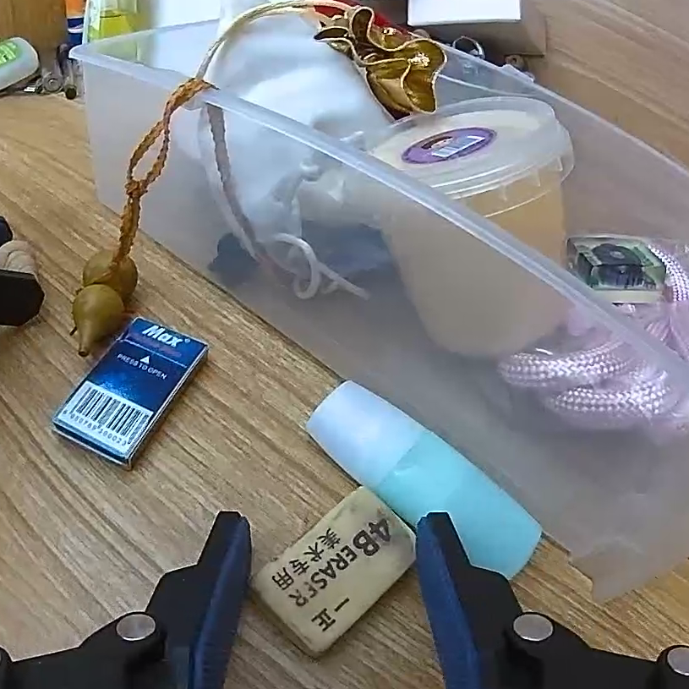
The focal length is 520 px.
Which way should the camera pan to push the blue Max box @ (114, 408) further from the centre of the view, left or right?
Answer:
Right
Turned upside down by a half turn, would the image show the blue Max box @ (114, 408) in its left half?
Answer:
No
